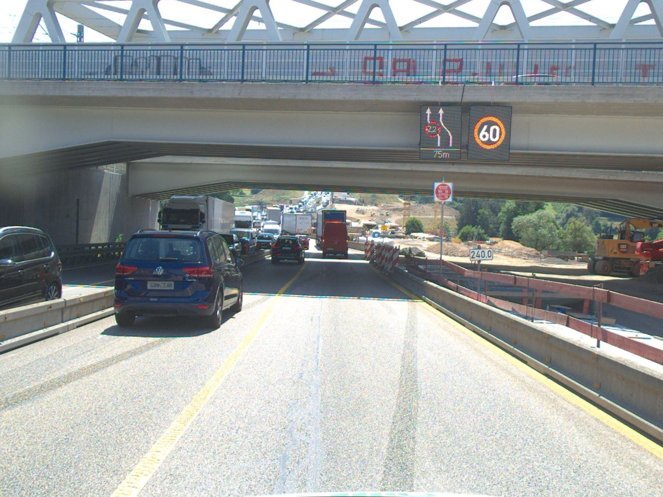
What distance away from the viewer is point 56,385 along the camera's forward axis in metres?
7.11

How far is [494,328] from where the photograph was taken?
437 inches

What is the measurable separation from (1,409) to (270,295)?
12.7 meters

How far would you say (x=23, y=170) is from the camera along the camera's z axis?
107 feet

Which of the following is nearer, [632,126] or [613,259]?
[632,126]

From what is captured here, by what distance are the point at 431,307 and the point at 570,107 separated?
29.9 ft

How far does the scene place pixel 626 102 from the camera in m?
20.3

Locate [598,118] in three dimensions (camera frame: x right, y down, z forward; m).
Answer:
(8.88, -4.11, 22.00)

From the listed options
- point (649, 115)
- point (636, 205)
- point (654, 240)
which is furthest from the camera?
point (636, 205)

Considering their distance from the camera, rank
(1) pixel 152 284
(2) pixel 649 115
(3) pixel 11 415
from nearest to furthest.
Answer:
1. (3) pixel 11 415
2. (1) pixel 152 284
3. (2) pixel 649 115

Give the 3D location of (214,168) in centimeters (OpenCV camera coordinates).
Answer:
(-998, -649, 5707)

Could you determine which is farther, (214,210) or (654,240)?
(214,210)

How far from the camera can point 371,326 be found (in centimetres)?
1249

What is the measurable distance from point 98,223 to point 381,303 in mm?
38947

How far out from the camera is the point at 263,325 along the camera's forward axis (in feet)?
40.3

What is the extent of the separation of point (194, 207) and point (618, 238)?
95.8 ft

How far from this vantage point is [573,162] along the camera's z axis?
26920 mm

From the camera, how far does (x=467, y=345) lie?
34.0 ft

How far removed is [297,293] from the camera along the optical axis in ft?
65.1

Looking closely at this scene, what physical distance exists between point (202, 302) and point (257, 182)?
46059mm

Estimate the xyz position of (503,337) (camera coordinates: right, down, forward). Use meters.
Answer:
(2.68, 1.33, 10.35)

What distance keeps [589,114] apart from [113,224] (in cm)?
4212

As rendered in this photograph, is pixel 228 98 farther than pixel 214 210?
No
